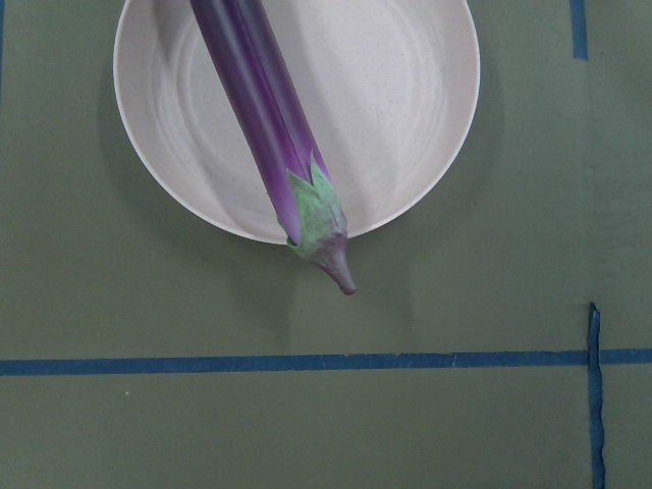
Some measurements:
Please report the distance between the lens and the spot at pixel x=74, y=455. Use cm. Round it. 31 cm
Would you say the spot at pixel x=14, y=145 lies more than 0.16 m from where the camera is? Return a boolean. true
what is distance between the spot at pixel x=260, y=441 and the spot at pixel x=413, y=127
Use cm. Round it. 23 cm
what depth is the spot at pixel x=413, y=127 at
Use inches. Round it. 13 in
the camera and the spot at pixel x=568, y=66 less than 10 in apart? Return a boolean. false
